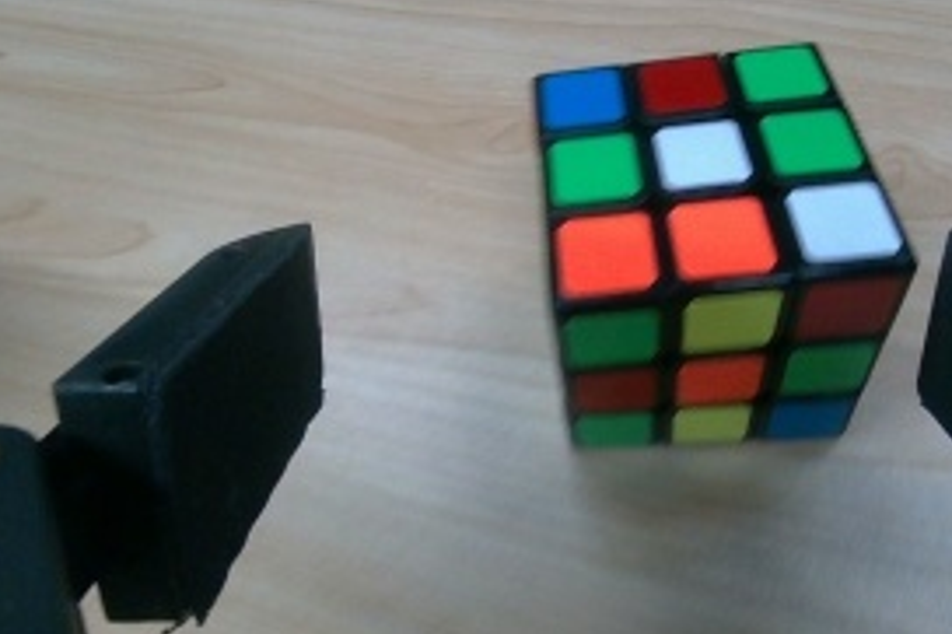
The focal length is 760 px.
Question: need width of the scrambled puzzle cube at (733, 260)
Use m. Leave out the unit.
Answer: 0.055

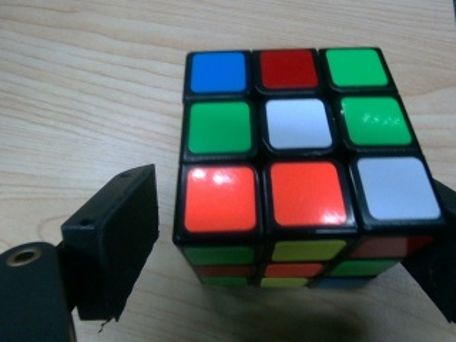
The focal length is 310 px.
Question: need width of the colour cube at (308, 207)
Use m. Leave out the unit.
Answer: 0.049

